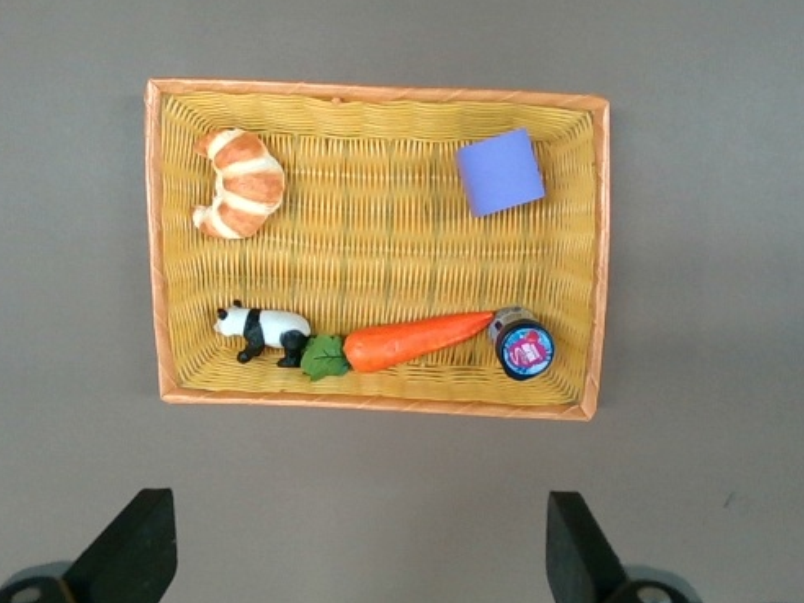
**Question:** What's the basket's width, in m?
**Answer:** 0.279 m

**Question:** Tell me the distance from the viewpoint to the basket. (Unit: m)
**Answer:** 0.611 m

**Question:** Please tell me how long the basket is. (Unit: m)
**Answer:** 0.398 m

